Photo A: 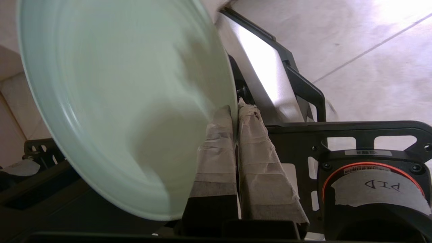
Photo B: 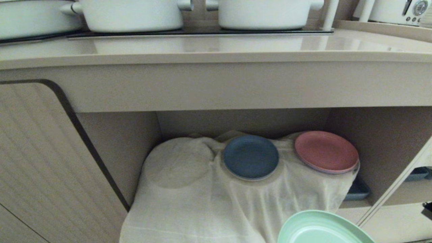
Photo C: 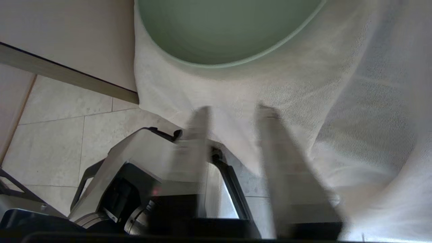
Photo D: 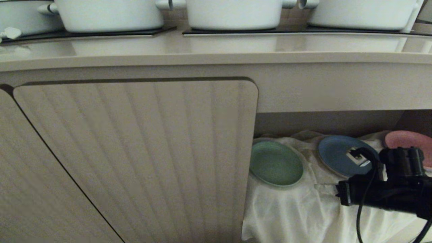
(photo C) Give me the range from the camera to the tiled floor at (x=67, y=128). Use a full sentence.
The tiled floor at (x=67, y=128) is at a depth of 1116 mm.

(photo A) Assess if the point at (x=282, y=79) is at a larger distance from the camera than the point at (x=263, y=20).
No.

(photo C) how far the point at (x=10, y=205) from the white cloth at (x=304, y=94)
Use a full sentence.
As the crow flies, the point at (x=10, y=205) to the white cloth at (x=304, y=94) is 509 mm.

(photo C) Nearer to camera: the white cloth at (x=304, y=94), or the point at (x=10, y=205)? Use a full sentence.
Looking at the white cloth at (x=304, y=94) and the point at (x=10, y=205), the camera sits closer to the white cloth at (x=304, y=94).

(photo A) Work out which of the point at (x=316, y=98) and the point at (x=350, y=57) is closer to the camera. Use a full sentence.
Comparing the point at (x=316, y=98) with the point at (x=350, y=57), the nearer to the camera is the point at (x=316, y=98).

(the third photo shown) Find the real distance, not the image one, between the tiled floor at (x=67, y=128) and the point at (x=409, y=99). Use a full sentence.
In the real scene, the tiled floor at (x=67, y=128) and the point at (x=409, y=99) are separated by 1327 mm, point to point.

